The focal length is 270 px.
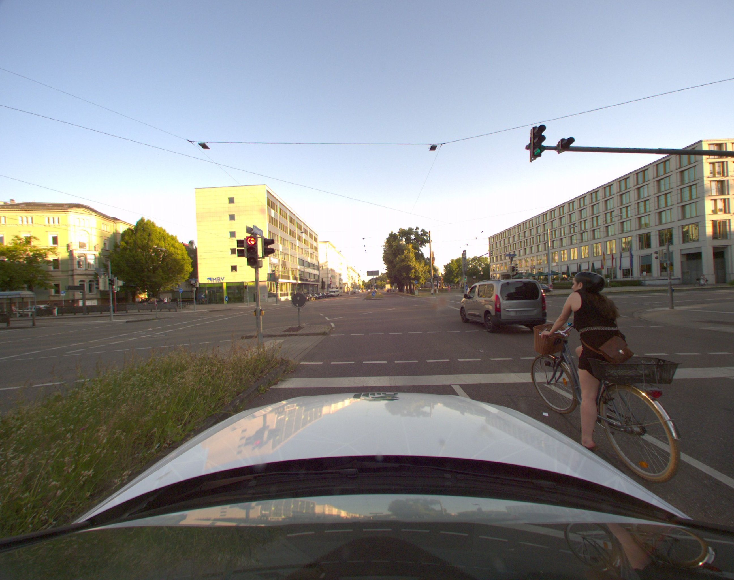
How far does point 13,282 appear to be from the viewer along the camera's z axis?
128 feet

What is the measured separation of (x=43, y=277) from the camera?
39.1m

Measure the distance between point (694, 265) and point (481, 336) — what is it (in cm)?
6273

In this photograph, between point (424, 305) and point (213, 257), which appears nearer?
point (424, 305)

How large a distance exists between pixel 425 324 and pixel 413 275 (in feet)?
153

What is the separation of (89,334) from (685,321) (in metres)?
27.4

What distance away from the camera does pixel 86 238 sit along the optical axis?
1806 inches

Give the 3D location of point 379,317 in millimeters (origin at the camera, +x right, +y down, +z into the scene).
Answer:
(401, 1597, 15292)

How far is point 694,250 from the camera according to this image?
45.7m

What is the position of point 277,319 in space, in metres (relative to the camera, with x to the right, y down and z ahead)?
(-5.77, 1.86, 16.84)

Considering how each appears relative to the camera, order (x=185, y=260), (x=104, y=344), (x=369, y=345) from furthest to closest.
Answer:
(x=185, y=260) > (x=104, y=344) > (x=369, y=345)

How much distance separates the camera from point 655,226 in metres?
51.7

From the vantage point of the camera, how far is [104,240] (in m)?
48.8

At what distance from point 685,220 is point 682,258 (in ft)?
20.7

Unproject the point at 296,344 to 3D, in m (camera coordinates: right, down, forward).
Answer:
(-2.27, 1.65, 8.20)

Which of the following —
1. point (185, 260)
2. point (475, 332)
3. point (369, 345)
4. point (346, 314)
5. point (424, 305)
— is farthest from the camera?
point (185, 260)

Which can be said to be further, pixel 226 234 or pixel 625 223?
pixel 625 223

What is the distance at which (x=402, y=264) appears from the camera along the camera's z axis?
59459 mm

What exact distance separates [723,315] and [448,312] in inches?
443

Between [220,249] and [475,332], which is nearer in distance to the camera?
[475,332]

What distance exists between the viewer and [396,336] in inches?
364

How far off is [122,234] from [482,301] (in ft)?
195

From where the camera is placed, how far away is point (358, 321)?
1394cm
